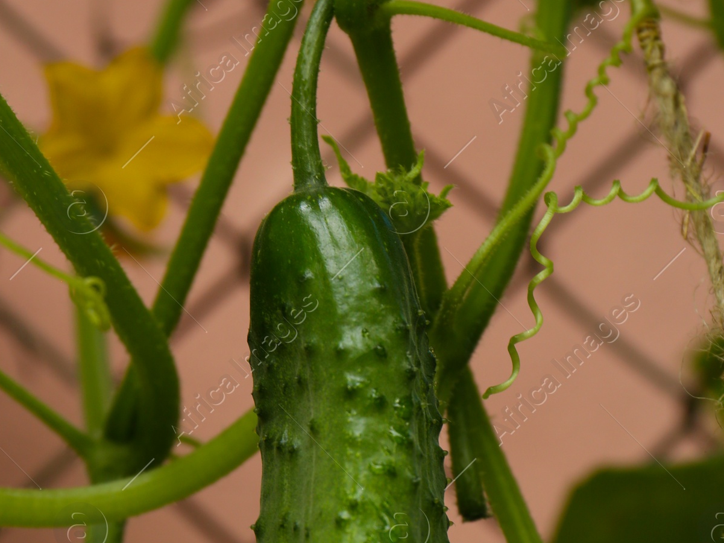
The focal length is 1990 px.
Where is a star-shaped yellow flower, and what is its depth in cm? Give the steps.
Position in the image: (121, 135)
Opposite edges: (59, 61), (166, 206)
Apparent size = sqrt((166 - 59)^2 + (206 - 61)^2) = 180 px
Physical size: about 3.4 cm
Distance = focal length * physical size / apparent size = 1990 * 3.4 / 180 = 37.6 cm
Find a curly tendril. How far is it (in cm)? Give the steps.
Position in the image: (578, 192)
Opposite edges: (503, 391), (642, 15)
Apparent size = sqrt((642 - 503)^2 + (391 - 15)^2) = 401 px
Physical size: about 5.9 cm
Distance = focal length * physical size / apparent size = 1990 * 5.9 / 401 = 29.3 cm
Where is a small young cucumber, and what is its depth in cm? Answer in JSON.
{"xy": [341, 502], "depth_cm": 26.1}
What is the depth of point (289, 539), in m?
0.264
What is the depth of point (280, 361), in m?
0.274
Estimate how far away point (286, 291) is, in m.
0.276
